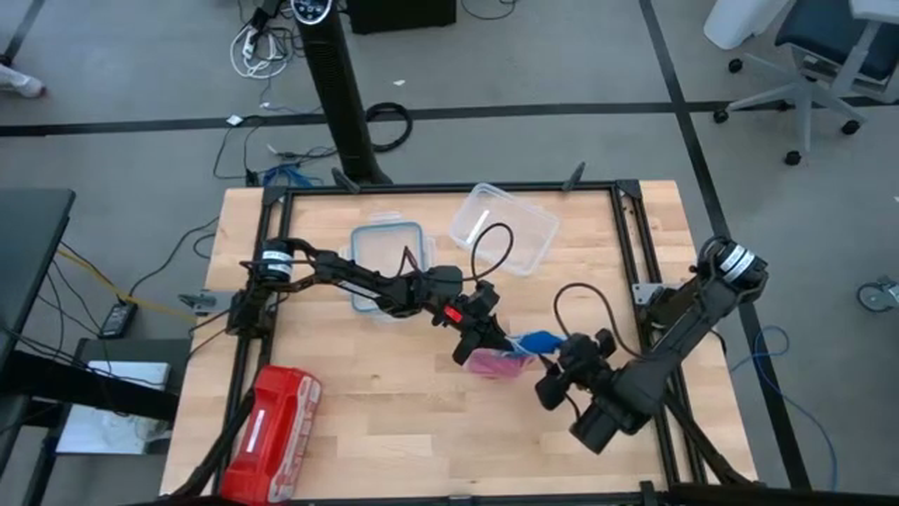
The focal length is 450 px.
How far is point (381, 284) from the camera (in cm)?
82.1
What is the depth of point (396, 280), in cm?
85.3
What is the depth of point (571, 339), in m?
0.79
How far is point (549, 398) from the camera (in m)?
0.79
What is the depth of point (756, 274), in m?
0.66
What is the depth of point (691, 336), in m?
0.64
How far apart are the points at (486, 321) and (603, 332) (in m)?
0.22
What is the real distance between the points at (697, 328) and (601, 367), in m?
0.19
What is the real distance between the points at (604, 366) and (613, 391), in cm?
10.7
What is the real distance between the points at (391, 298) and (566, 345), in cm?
32.5
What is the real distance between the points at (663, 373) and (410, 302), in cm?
44.7
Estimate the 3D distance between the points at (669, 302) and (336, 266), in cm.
63.9
